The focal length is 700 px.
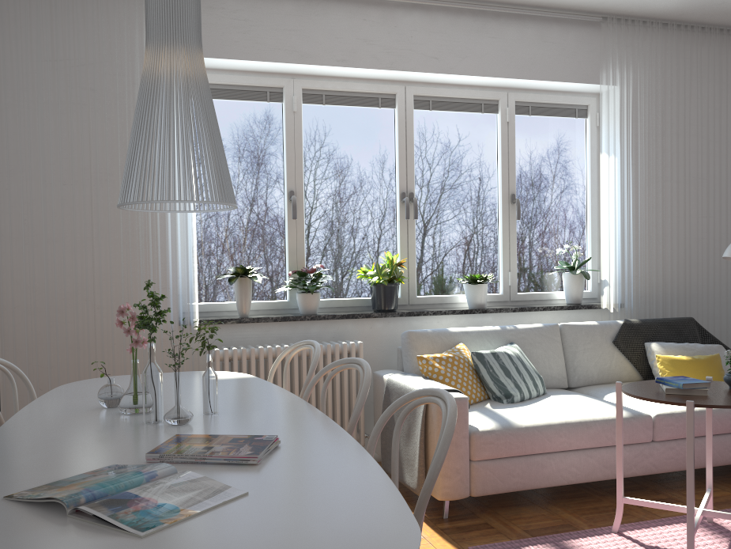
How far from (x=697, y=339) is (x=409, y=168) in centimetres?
221

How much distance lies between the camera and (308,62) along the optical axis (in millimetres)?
4247

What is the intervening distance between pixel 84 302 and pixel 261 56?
1.74 m

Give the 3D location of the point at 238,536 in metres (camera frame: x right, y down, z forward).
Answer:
(-0.21, 0.43, 1.15)

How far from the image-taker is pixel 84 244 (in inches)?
150

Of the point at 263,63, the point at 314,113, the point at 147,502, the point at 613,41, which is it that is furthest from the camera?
the point at 613,41

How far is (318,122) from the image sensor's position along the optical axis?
453 cm

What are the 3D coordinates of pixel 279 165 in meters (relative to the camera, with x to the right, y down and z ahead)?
(-0.55, -0.69, 4.45)

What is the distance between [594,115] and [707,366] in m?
1.97

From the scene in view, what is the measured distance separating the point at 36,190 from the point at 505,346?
2.75 metres

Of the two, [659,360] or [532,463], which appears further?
[659,360]

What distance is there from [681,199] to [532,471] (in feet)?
8.53

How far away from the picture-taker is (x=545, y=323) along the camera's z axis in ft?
15.6

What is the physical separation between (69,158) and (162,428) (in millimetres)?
2325

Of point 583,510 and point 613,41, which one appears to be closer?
point 583,510

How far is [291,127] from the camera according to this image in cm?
444

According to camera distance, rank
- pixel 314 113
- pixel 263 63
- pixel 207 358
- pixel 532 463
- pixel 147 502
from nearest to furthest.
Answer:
pixel 147 502 → pixel 207 358 → pixel 532 463 → pixel 263 63 → pixel 314 113

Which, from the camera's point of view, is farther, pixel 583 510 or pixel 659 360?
pixel 659 360

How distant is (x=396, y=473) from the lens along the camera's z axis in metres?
1.73

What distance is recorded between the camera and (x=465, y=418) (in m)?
3.32

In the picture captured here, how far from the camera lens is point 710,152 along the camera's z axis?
16.7 ft

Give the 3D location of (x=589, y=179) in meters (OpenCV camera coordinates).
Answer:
(1.62, -0.69, 5.13)

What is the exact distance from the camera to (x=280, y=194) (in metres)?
4.45
